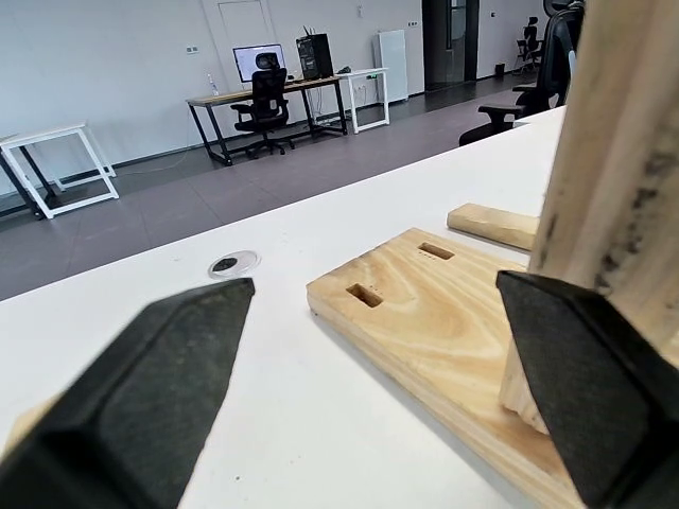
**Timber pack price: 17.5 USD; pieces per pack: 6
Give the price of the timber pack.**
17.5 USD

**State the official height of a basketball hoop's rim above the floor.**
A regulation basketball rim is 10 feet (about 3.05 metres) above the floor.

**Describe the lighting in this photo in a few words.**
Bright, even indoor lighting

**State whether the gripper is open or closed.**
Open

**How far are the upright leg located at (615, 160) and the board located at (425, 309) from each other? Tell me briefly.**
0.162 m or so.

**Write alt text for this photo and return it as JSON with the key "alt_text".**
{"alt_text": "Two dark gripper fingers over a white table with pale wooden pieces, with desks and office chairs in the background."}

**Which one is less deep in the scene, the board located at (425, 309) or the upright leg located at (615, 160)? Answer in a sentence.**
The upright leg sits closer.

